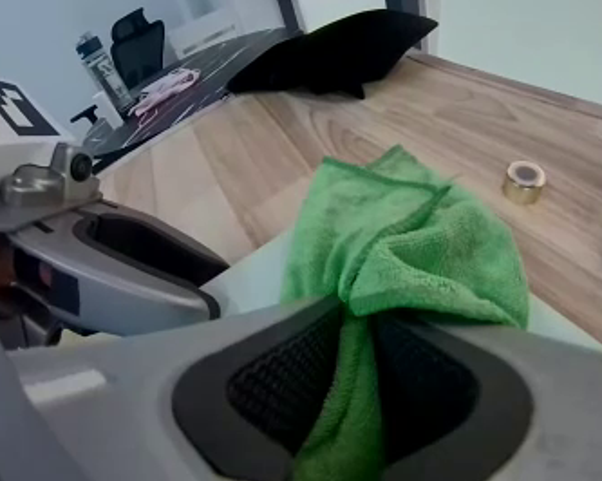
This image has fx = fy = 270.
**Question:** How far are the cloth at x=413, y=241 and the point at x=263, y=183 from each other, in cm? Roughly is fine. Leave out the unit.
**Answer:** 21

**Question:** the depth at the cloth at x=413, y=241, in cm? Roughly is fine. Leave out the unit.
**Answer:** 10

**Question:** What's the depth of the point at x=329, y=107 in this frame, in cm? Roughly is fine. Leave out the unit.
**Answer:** 33

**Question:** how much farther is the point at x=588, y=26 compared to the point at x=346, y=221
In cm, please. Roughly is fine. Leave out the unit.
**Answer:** 13

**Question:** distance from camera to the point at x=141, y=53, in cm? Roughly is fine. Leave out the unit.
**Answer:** 142

